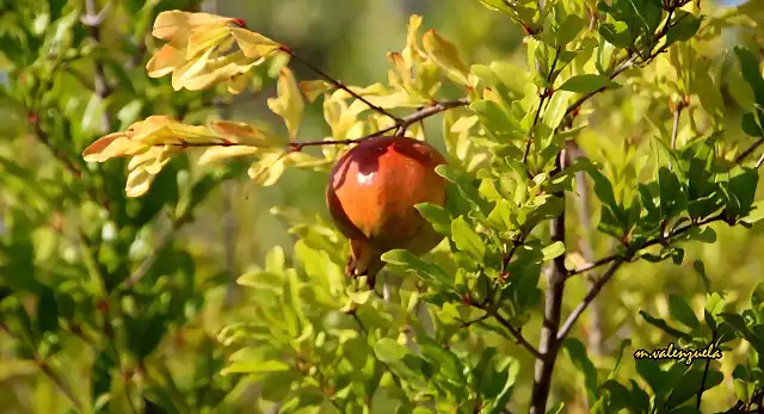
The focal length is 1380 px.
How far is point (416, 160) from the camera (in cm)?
84.2
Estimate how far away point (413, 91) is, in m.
0.890
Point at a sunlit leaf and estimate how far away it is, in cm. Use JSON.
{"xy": [288, 102], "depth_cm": 89.7}
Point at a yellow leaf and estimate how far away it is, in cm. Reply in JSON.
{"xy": [185, 24], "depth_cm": 81.3}
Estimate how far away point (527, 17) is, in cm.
77.8
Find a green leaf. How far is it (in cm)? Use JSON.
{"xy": [418, 267], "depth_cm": 80.5}
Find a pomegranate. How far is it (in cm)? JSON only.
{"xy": [384, 199], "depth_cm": 83.6}
